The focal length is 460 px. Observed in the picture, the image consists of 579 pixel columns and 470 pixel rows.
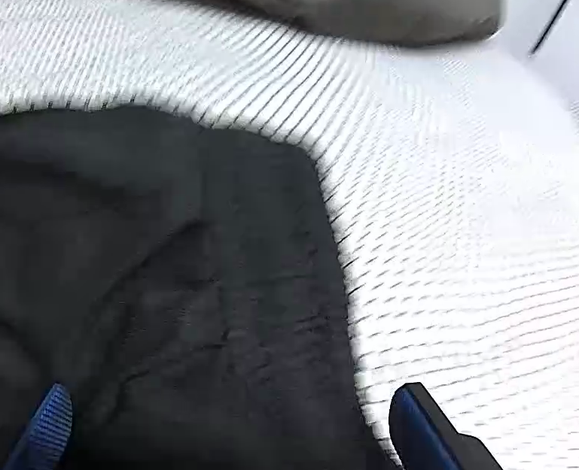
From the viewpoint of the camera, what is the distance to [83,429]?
106 mm

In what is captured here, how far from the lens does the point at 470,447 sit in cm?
8.8

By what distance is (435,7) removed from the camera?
1.510ft

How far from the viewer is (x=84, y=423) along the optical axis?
107 millimetres

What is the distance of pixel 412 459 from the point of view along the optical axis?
0.333ft

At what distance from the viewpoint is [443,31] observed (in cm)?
49.3

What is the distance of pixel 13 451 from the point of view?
7.2 centimetres

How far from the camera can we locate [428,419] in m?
0.100

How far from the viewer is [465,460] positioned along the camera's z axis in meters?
0.083
